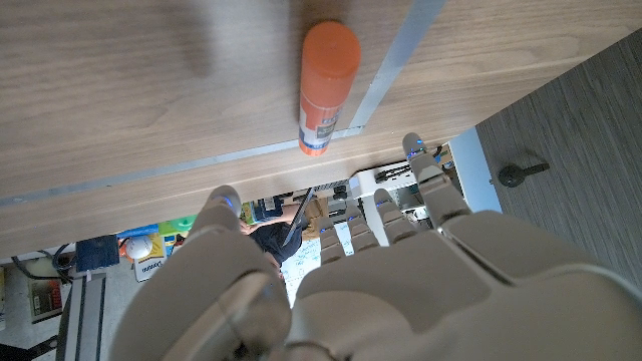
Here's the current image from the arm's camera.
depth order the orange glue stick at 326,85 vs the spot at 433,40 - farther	the spot at 433,40
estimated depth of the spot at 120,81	4 inches
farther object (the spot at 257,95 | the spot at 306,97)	the spot at 257,95
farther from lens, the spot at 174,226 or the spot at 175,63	the spot at 174,226
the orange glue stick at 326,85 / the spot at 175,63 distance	3 inches
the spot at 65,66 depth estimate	4 inches
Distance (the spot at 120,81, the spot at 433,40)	7 inches
